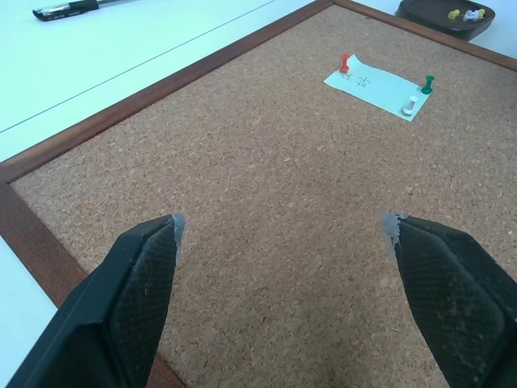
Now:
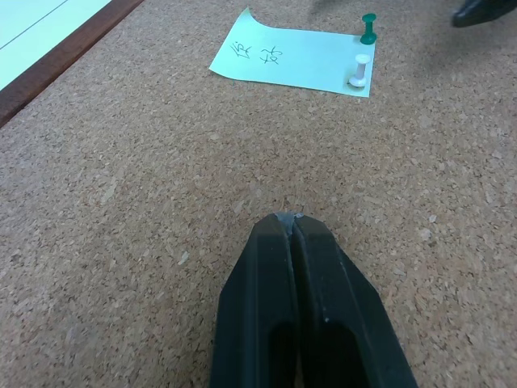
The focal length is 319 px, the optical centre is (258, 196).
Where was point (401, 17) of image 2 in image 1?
[454, 84]
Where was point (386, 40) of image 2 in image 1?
[437, 95]
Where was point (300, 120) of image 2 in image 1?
[366, 120]
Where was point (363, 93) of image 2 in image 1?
[409, 118]
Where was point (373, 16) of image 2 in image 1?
[432, 78]
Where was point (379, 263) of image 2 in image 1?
[380, 192]
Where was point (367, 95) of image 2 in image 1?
[410, 120]
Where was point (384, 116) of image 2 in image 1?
[414, 133]
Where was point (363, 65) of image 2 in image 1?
[413, 102]
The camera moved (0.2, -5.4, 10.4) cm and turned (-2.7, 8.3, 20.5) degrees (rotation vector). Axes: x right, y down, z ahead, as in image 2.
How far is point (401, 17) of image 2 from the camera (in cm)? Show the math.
Same point in image 1: (454, 84)
Lens distortion: small
With the camera's turn undone = (454, 84) rotated by (2.7, -8.3, -20.5) degrees = (349, 23)
Disparity in x = 349 - 401 = -52 px
Pixels from centre = 349 - 258 = 91 px
Depth = (focal length * move right - pixels from centre * move ahead) / disparity = (319 * 0.2 - 91 * 10.4) / (-52) = (63.8 - 946.4) / (-52) = -882.6 / (-52) = 17.0 cm
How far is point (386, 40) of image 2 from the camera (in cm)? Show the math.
Same point in image 1: (437, 95)
Lens distortion: small
With the camera's turn undone = (437, 95) rotated by (2.7, -8.3, -20.5) degrees = (338, 38)
Disparity in x = 338 - 386 = -48 px
Pixels from centre = 338 - 258 = 80 px
Depth = (focal length * move right - pixels from centre * move ahead) / disparity = (319 * 0.2 - 80 * 10.4) / (-48) = (63.8 - 832) / (-48) = -768.2 / (-48) = 16.0 cm
